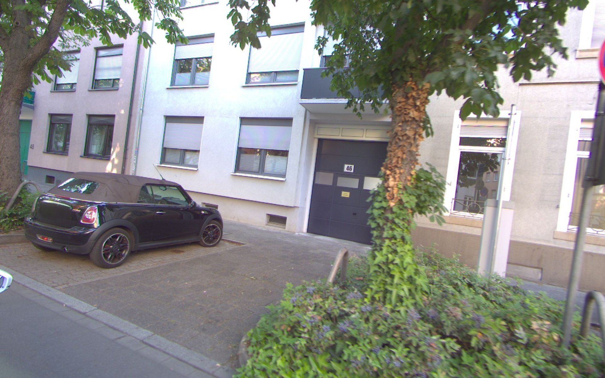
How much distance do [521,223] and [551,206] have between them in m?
0.69

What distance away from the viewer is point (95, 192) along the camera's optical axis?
487cm

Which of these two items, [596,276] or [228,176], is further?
[228,176]

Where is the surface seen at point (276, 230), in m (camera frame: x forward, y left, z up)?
(9.97, 0.89, -1.03)

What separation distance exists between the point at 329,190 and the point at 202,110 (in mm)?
5621

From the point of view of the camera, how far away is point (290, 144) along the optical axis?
9884mm

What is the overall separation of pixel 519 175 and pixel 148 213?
809 cm

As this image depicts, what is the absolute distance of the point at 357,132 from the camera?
31.5 feet

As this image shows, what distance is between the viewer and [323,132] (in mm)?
10061

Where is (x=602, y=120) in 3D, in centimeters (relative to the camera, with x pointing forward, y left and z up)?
(250, -240, 59)

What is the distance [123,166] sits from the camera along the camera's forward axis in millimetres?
13001

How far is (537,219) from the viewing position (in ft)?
23.6

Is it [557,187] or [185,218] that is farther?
[557,187]

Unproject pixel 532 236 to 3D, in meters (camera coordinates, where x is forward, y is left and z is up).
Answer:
(7.22, -5.31, -0.87)

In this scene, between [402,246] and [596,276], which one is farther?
[596,276]

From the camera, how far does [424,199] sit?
2946 millimetres

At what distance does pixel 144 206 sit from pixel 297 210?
17.0 ft

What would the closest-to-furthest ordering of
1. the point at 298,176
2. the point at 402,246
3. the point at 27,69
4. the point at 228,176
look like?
the point at 402,246, the point at 27,69, the point at 298,176, the point at 228,176

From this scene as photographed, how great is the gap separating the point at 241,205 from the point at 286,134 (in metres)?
2.83

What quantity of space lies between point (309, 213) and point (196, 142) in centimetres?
510

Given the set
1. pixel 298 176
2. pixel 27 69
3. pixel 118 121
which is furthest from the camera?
pixel 118 121

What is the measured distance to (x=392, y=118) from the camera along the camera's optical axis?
3019 millimetres

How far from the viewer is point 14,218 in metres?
5.85
